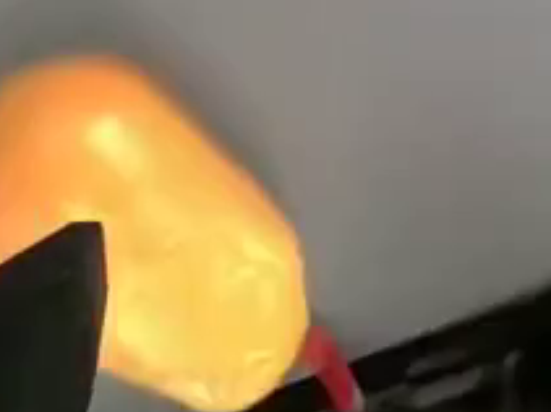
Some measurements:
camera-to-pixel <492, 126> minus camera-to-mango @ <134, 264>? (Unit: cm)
That's about 5.5 centimeters.
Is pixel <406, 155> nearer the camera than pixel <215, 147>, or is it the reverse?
Pixel <215, 147>, by the look of it.
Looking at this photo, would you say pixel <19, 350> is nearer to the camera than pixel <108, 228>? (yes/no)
yes
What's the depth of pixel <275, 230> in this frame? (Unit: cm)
That's 21.4 centimeters.
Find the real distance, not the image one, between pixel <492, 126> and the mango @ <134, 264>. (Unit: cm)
Somewhere around 11.5 centimeters.
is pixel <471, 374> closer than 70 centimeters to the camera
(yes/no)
yes
